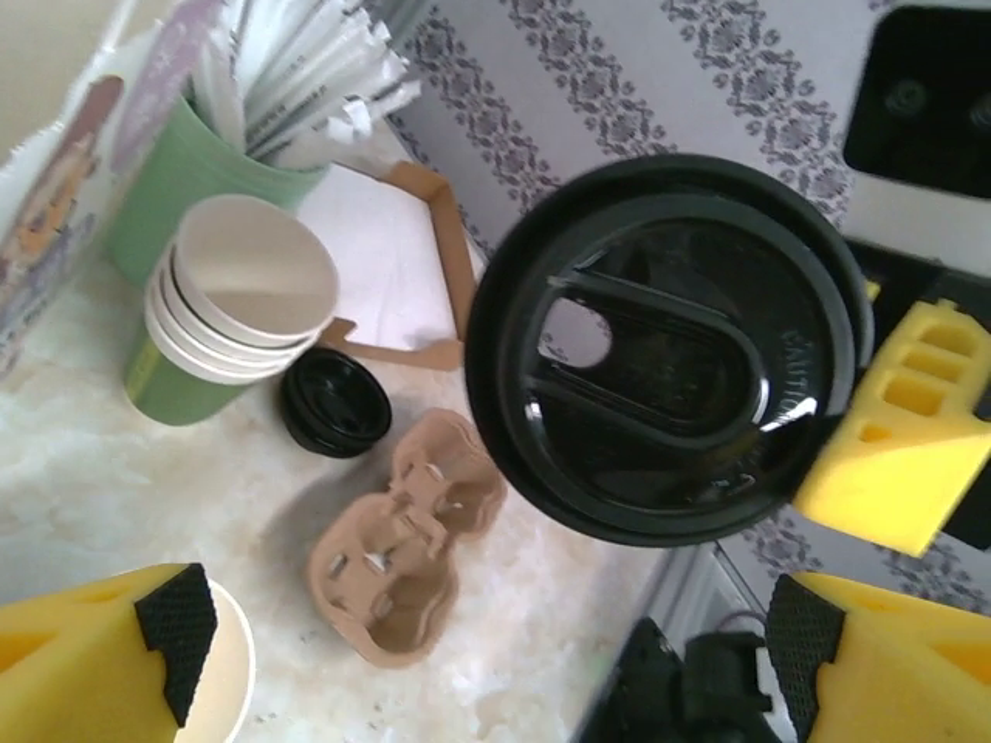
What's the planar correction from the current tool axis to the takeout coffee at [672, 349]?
3.8 centimeters to the right, 2.1 centimeters up.

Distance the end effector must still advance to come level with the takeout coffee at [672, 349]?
4.8 centimeters.

